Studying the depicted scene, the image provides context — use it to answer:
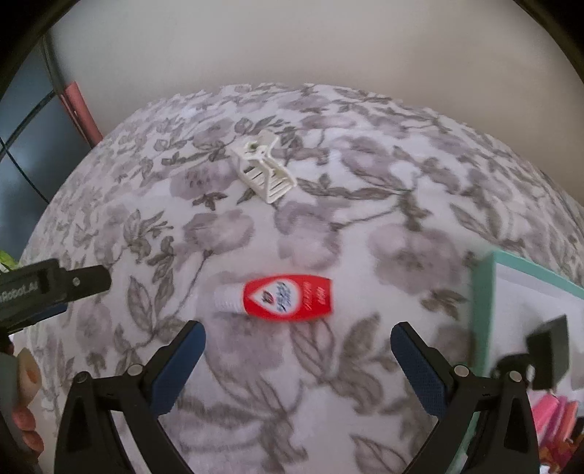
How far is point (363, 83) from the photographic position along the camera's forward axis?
29.6 centimetres

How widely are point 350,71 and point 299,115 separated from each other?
0.564 ft

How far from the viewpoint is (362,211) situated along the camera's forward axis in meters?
0.167

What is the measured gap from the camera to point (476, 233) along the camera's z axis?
0.473 ft

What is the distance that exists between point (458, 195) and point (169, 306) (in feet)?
0.860

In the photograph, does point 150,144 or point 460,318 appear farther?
point 150,144

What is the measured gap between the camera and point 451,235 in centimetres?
14.7

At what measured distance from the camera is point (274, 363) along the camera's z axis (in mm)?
123

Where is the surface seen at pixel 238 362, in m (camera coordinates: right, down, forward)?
(-0.035, 0.065, 0.125)

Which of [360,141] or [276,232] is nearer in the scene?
[276,232]

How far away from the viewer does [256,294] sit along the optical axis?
125mm

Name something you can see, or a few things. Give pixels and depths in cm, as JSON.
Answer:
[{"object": "red tube", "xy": [281, 297], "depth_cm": 12.3}, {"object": "teal tray", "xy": [481, 310], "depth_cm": 10.4}, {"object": "floral cloth", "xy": [365, 182], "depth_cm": 18.0}, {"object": "white clip", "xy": [265, 173], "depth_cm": 16.2}]

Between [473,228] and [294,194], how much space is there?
160 millimetres

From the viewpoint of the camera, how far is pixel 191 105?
0.343 metres

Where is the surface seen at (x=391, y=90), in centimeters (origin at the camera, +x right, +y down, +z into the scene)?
(16.6, -29.0, 28.5)

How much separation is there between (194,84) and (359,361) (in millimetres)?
655

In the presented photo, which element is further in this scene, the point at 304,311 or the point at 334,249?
the point at 334,249

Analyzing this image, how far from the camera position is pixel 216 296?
0.458 ft
